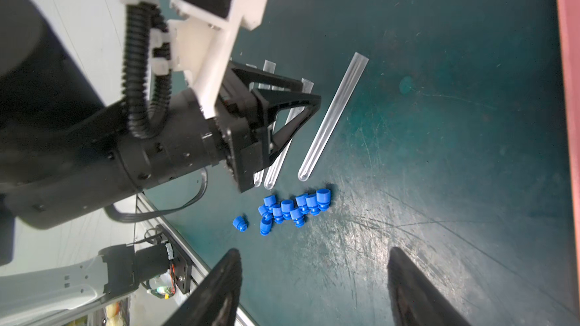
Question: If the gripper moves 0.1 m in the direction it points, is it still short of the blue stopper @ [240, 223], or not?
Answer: Yes

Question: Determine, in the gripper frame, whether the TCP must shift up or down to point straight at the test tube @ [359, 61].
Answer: up

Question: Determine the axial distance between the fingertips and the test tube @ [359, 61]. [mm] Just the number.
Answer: 188

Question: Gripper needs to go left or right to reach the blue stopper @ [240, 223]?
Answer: left

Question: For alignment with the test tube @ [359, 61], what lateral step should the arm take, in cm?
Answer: 5.1 to the right

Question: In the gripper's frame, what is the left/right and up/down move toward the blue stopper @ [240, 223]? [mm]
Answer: 112 to the left and 185 down

